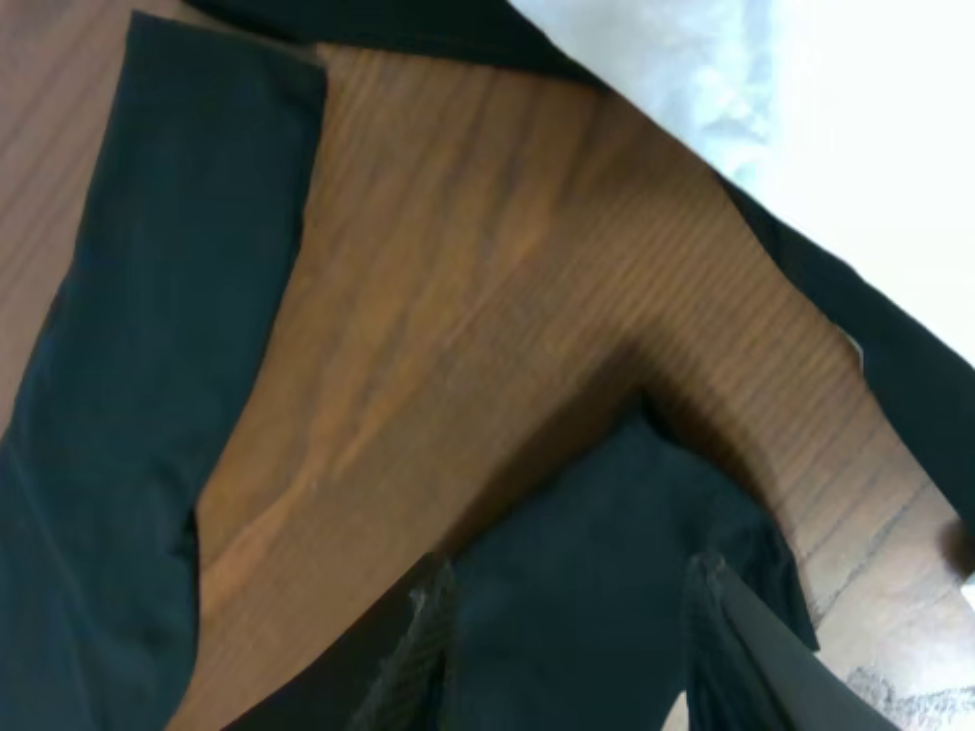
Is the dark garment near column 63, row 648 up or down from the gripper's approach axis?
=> Down.
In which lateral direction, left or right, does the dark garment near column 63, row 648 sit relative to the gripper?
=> Left.
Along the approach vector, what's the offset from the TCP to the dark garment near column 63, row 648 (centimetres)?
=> Roughly 16.0 centimetres.
